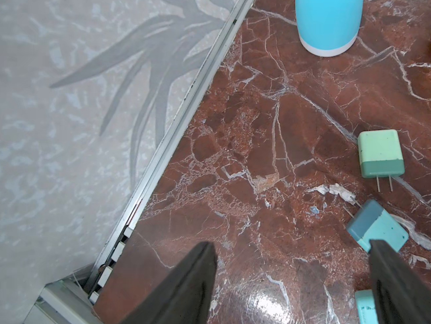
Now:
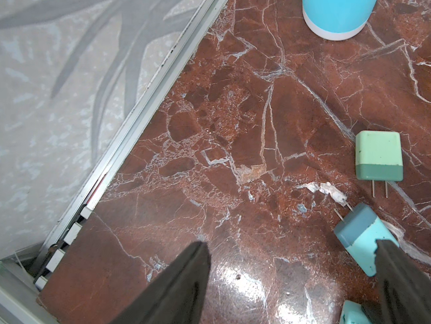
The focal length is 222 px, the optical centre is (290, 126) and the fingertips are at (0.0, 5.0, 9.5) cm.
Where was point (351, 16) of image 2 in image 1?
[340, 34]
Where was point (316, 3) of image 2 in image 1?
[309, 27]
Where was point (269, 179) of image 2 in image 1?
[282, 186]
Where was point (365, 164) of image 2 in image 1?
[367, 161]
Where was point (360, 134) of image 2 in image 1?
[360, 135]
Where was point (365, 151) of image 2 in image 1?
[366, 149]
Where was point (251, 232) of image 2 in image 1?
[270, 236]
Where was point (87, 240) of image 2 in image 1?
[130, 256]
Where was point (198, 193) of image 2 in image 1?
[221, 205]
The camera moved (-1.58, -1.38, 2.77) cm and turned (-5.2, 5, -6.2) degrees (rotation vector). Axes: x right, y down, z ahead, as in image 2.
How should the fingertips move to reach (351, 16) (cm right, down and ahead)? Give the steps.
Match in image 1: (340, 34)
Lens distortion: small, but non-square pixels can throw off triangulation
Depth by eye: about 23.5 cm
Right of the camera: about 6.5 cm
Down from the camera: about -10.8 cm
From the fingertips = (right, down, depth) - fingertips = (6.5, -10.8, 23.5) - (0.0, 5.0, 9.5) = (6.5, -15.8, 14.0) cm
Between the fingers? no
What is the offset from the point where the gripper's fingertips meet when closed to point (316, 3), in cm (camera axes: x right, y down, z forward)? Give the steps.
Match in image 1: (309, 27)
Lens distortion: small, but non-square pixels can throw off triangulation
Depth by eye: about 23.0 cm
Right of the camera: about 2.7 cm
Down from the camera: about -11.9 cm
From the fingertips = (right, down, depth) - fingertips = (2.7, -11.9, 23.0) - (0.0, 5.0, 9.5) = (2.7, -16.9, 13.5) cm
Between the fingers? no
